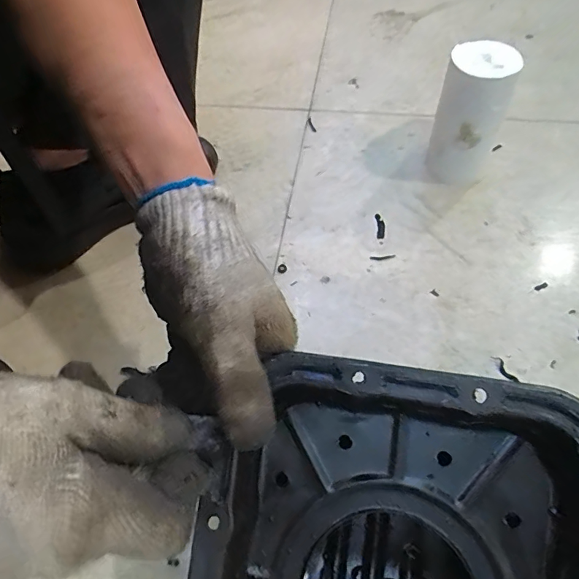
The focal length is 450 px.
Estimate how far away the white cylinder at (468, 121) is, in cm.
52.9
